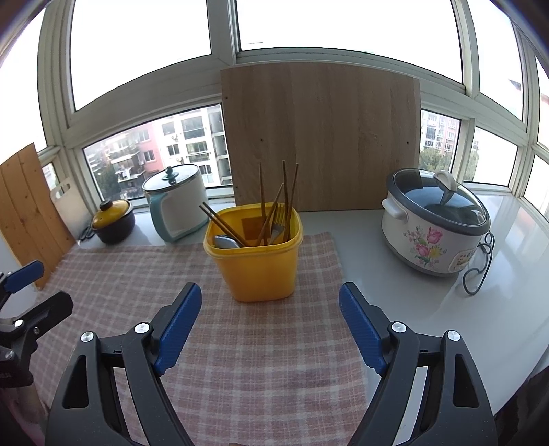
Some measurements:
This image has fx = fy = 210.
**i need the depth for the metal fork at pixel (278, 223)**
That's 36.8 centimeters.

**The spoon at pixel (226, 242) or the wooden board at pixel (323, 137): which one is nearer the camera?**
The spoon.

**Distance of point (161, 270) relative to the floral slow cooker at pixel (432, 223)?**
approx 56.9 centimeters

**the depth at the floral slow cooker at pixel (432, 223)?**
Somewhere near 28.5 centimeters.

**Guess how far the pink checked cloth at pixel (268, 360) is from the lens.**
Roughly 27.7 centimeters.

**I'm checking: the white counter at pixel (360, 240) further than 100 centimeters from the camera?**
No.

